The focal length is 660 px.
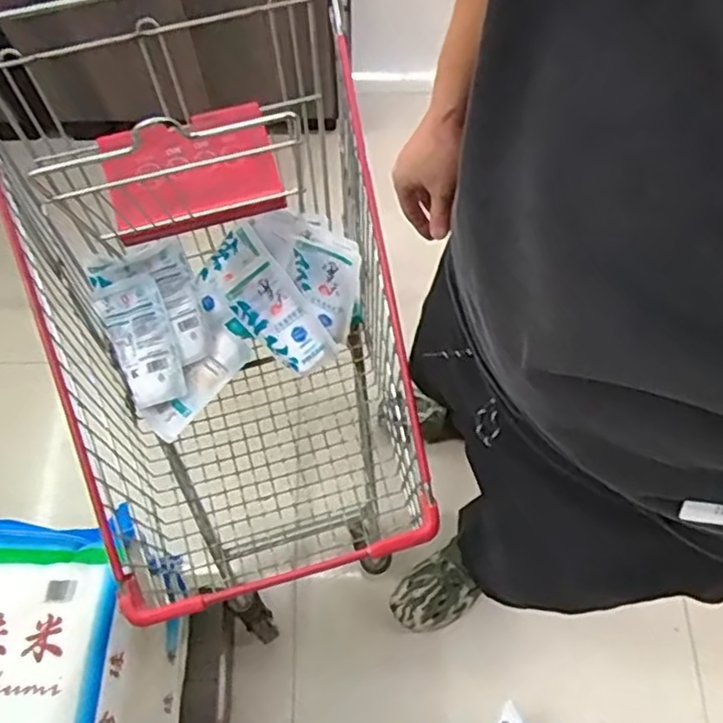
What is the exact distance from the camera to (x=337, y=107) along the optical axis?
94.4 cm

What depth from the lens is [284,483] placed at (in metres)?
1.007

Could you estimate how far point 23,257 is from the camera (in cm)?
78.0

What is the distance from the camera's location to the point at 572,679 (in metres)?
1.287

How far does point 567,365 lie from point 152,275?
2.688 ft

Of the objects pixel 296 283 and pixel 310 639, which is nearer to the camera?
pixel 296 283

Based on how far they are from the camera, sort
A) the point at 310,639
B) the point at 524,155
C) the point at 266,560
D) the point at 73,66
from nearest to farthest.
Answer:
the point at 524,155, the point at 73,66, the point at 266,560, the point at 310,639

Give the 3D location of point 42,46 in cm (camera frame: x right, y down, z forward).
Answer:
(-38.7, -38.1, 79.9)

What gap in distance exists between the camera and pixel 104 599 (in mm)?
794

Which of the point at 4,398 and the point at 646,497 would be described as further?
the point at 4,398

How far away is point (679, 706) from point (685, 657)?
0.289 ft

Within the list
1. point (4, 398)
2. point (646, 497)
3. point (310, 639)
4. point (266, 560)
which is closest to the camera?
point (646, 497)

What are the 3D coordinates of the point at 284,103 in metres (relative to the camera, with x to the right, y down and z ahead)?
(-0.107, -0.357, 0.915)

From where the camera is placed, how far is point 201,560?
3.191 ft

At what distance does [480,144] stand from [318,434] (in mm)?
757

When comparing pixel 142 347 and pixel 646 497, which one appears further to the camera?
pixel 142 347

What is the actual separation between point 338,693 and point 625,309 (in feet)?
4.002

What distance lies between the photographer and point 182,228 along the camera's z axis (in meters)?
0.884

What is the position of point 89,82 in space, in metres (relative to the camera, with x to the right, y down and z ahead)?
(-0.374, -0.385, 0.909)

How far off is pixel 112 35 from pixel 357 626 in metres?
1.173

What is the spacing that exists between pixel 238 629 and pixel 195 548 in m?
0.389

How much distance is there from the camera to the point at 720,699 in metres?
1.250

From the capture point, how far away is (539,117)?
0.292 metres
